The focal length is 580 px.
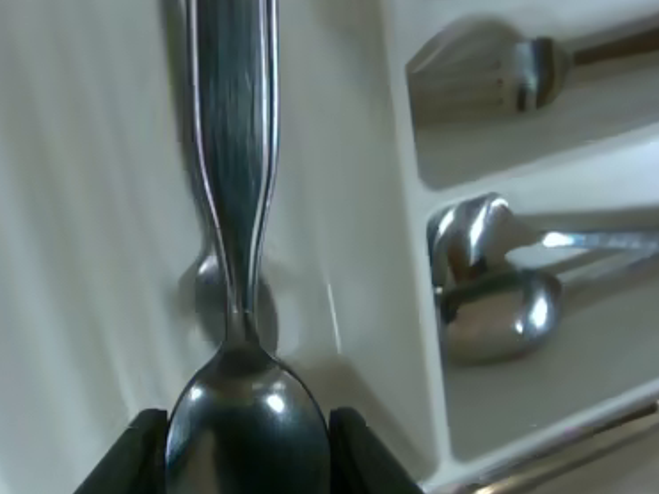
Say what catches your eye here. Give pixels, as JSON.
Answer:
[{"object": "metal spoon", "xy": [224, 127]}]

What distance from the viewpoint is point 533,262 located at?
272 millimetres

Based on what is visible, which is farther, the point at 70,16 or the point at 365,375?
the point at 365,375

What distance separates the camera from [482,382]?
0.254 m

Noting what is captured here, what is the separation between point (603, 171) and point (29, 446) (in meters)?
0.268

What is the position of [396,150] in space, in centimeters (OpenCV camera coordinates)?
(2.1, -3.1, 18.6)

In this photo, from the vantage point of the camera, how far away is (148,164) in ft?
0.631

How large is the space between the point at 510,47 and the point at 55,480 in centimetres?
24.3

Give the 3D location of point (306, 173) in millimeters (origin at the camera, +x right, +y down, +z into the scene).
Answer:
(-9, -28, 216)

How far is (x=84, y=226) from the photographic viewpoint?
0.193 meters

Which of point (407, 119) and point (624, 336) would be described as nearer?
point (407, 119)

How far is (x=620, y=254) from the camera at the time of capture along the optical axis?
292 millimetres

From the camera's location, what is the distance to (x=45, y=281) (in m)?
0.190

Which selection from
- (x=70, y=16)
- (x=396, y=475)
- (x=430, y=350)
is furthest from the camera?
(x=430, y=350)

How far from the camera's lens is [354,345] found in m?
0.236

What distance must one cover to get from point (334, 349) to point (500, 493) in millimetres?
126

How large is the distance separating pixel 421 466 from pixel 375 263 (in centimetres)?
7.8

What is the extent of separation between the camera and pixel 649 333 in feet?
0.916
